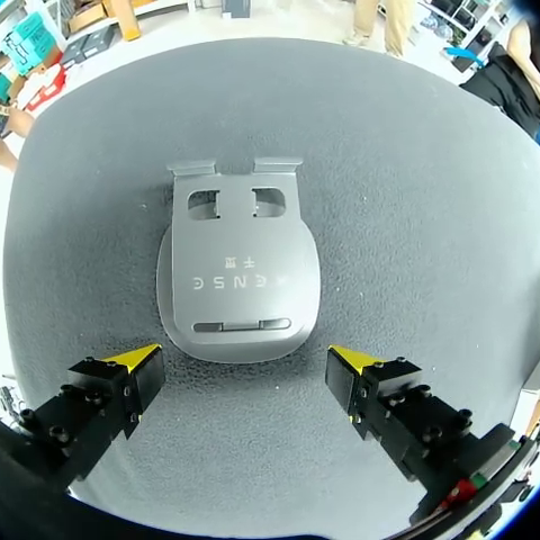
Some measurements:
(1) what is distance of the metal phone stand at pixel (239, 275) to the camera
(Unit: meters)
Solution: 0.101
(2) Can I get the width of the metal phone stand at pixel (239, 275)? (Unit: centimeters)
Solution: 8.4
